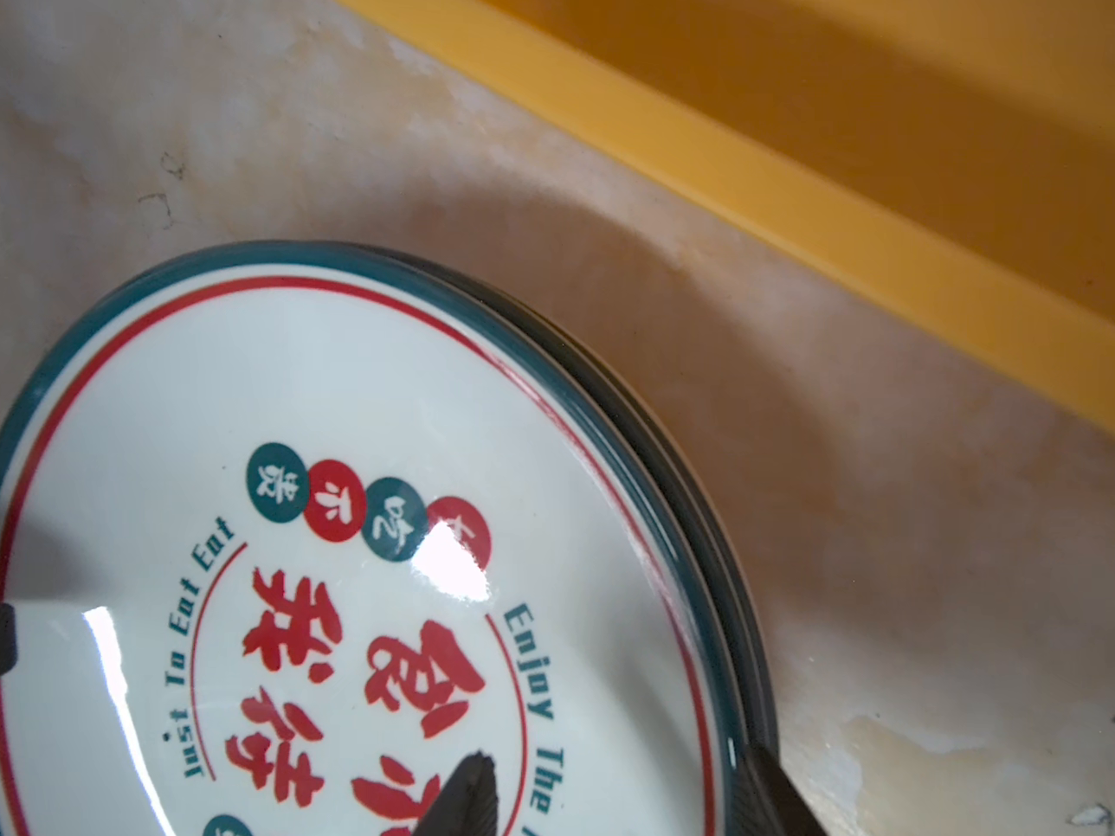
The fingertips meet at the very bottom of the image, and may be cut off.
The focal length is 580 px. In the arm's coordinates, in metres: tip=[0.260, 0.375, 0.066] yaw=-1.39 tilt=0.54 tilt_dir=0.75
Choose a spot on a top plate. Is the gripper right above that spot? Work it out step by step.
Top plate: pixel (325, 536)
Spot straight below the gripper: (635, 727)
Offset right in the image ~ -0.074 m
Offset up in the image ~ 0.031 m
Image right, in the arm's axes = (cos(yaw), sin(yaw)) = (cos(-1.39), sin(-1.39)) = (0.180, -0.984)
Image up, in the arm's axes = (-sin(yaw), cos(yaw)) = (0.984, 0.180)
Move = offset right * image right + offset up * image up = -0.074 * (0.180, -0.984) + 0.031 * (0.984, 0.180) = (0.017, 0.078) m
New position = tip + move = (0.260, 0.375) + (0.017, 0.078) = (0.277, 0.453) m
Length of the move = sqrt(0.017**2 + 0.078**2) = 0.080 m
Lined up (within 0.02 m)? 0.080 >= 0.02, so no
